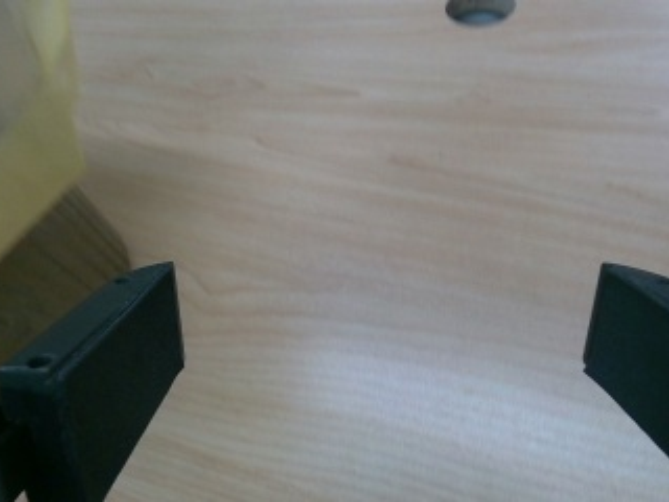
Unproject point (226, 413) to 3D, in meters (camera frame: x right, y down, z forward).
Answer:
(-0.049, 0.075, 0.210)

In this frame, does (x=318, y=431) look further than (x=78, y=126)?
No

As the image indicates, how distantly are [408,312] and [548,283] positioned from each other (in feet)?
0.223

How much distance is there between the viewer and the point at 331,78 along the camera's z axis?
31.6cm

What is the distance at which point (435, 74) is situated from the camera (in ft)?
0.985

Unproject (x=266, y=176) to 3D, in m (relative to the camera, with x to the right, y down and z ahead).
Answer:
(-0.041, -0.045, 0.279)

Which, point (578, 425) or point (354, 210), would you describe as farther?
point (354, 210)

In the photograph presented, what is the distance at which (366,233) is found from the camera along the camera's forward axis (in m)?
0.245

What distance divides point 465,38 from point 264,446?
28.7 cm

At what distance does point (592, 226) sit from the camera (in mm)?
224

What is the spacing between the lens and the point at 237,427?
206mm

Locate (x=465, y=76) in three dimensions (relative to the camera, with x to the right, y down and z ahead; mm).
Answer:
(85, -114, 294)

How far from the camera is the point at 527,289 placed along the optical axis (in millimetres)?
214

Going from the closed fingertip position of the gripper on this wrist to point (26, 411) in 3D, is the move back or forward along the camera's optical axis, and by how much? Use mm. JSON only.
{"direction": "back", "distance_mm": 52}

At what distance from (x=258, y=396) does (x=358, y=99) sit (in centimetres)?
19.7

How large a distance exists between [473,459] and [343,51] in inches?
10.89

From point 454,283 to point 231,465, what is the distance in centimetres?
13.2

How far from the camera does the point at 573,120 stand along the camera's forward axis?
0.261m

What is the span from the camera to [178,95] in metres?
0.336

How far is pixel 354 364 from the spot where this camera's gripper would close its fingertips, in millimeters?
109

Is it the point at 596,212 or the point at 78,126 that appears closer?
the point at 596,212

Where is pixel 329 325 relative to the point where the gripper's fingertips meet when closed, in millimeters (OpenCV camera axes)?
(-14, 30, 111)

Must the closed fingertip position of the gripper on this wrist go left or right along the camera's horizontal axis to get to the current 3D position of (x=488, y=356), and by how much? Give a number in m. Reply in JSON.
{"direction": "right", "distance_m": 0.058}

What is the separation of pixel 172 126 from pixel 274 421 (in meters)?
0.218

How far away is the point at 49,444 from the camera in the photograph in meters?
0.061
